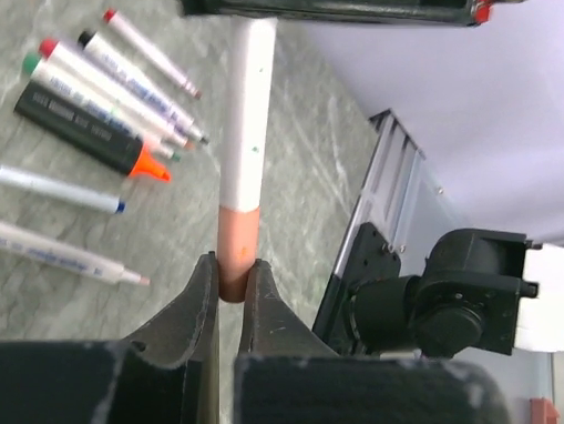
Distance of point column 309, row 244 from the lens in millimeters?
It's 396 mm away.
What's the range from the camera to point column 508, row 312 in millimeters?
About 292 mm.
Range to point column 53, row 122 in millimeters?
Estimated at 243 mm.
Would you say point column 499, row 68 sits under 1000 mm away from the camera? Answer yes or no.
yes
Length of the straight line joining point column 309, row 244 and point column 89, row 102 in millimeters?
Approximately 219 mm.
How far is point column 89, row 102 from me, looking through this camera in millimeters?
Looks like 264 mm.
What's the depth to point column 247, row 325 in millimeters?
I'd say 89 mm.
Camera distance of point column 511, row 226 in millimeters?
About 655 mm.
